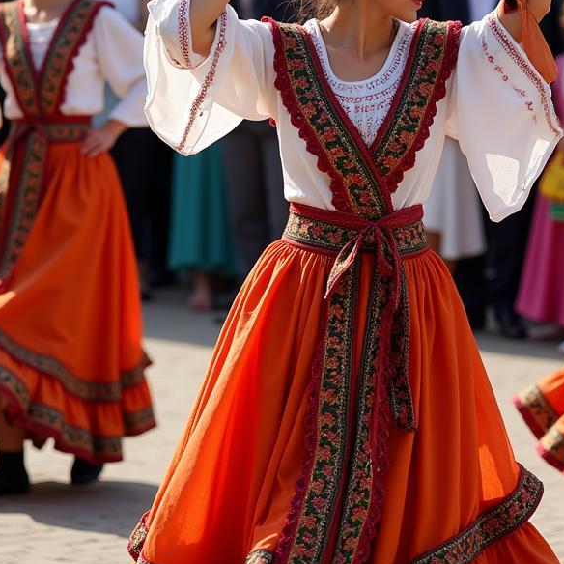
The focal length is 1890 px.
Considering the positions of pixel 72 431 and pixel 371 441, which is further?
pixel 72 431

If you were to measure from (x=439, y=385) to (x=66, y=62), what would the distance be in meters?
2.95

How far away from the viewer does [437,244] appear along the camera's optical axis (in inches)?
410

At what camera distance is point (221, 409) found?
13.5 ft

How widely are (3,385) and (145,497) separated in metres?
0.71

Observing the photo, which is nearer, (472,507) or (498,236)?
(472,507)

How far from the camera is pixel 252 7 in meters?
10.1

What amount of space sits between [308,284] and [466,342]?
1.27ft

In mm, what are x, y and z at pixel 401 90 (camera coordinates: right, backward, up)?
(262, -4147, 422)

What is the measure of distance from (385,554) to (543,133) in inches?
39.4

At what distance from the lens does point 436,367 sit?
4153mm

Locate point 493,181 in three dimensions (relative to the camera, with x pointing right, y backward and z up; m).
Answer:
(0.48, -4.26, 0.23)

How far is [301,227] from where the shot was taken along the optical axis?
4.24 meters

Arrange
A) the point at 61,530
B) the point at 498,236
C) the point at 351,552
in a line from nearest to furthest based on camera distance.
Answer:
the point at 351,552, the point at 61,530, the point at 498,236

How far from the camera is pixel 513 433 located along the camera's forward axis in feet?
25.7

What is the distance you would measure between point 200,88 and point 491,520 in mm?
1152

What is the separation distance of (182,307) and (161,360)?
69.9 inches

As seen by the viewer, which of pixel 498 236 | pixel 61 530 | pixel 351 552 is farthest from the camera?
pixel 498 236

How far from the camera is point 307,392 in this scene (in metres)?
4.08

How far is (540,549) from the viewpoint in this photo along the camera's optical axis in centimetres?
420

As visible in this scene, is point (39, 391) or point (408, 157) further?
point (39, 391)

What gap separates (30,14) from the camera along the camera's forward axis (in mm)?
6767

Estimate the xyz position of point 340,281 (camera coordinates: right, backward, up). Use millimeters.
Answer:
(127, -4117, 1)
